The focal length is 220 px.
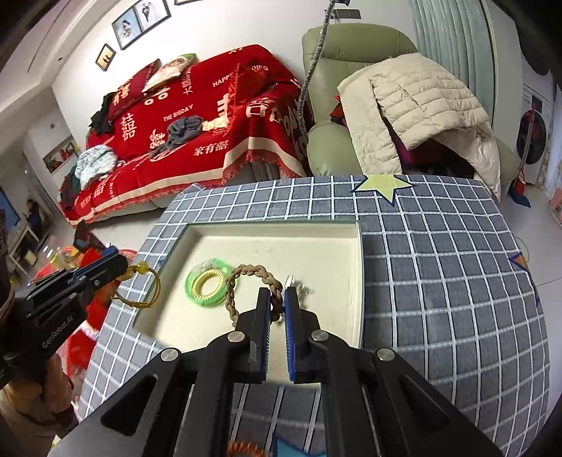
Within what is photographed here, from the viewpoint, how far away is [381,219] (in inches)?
12.27

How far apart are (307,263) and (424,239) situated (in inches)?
7.16

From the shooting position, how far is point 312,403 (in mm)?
172

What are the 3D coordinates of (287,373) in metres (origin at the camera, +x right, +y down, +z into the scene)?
(0.013, 0.142, 0.201)

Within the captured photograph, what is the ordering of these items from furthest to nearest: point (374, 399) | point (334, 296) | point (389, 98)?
point (389, 98) > point (334, 296) > point (374, 399)

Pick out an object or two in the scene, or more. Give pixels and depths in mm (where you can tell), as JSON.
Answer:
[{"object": "yellow cord bracelet", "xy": [145, 287]}, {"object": "cream tray", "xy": [351, 281], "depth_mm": 257}, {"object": "grey checked cloth", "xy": [438, 264], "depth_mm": 234}, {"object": "braided rope bracelet", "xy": [245, 281]}, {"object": "green ring", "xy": [207, 281]}]

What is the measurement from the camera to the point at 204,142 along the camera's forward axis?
3.469 feet

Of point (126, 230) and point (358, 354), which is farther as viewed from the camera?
point (126, 230)

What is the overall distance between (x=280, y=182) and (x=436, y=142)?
19.49 inches

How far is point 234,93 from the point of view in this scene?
88.5 cm

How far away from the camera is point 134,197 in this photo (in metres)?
1.25

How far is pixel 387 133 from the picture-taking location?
48.4 centimetres

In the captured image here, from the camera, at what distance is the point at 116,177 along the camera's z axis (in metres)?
1.30

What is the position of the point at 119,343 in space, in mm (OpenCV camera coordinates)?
(-262, 174, 262)

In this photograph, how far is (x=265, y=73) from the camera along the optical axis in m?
1.10

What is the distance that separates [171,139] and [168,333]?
1352 millimetres

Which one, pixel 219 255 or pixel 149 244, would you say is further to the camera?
pixel 149 244

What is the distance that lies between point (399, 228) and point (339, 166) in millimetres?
336
